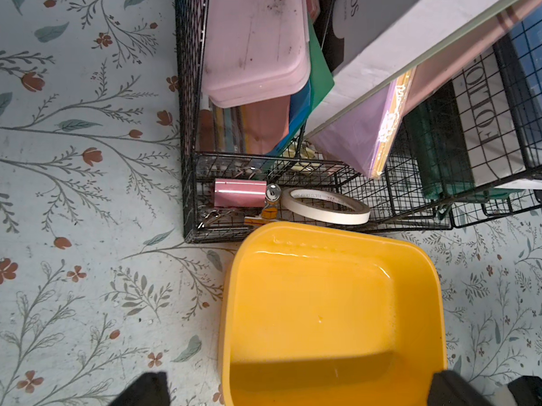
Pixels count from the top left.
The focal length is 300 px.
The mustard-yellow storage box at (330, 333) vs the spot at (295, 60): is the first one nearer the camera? No.
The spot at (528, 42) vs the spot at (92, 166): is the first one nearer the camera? Yes.
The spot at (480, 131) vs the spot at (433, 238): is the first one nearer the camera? Yes.
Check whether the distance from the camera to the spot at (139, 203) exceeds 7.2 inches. Yes.
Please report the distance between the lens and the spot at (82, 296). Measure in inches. 10.2
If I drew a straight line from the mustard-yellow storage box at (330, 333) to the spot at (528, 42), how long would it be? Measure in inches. 11.4
